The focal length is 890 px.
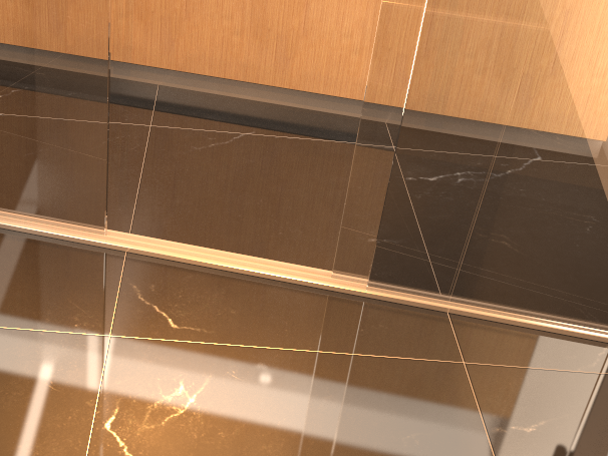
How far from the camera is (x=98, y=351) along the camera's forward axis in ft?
7.85

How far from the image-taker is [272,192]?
3.24 meters

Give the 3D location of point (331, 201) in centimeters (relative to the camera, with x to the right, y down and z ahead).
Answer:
(10, -9, 324)

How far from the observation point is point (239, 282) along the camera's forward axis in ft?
9.02

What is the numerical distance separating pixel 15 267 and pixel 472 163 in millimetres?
1382

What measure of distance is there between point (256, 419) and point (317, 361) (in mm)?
298

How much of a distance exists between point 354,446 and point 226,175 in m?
1.36

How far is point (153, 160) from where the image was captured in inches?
131

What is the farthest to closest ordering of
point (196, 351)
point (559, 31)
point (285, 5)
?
point (285, 5)
point (196, 351)
point (559, 31)

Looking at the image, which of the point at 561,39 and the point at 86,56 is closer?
the point at 561,39

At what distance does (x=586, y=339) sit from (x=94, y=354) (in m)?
1.45

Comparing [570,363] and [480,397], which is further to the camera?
[570,363]

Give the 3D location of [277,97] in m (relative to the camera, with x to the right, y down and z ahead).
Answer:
(-0.12, -0.57, 3.89)

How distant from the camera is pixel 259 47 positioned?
3.72 m

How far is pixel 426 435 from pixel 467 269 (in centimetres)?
58

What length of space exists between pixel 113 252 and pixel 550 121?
1356 millimetres

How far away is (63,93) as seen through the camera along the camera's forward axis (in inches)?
102

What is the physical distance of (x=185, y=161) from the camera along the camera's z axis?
3353 millimetres

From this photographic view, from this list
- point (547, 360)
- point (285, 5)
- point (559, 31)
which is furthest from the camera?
point (285, 5)

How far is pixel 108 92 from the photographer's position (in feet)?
8.44

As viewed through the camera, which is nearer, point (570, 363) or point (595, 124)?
point (595, 124)

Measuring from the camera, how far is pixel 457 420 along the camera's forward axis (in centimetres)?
237

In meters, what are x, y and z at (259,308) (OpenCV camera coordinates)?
(-0.13, 0.24, 2.65)
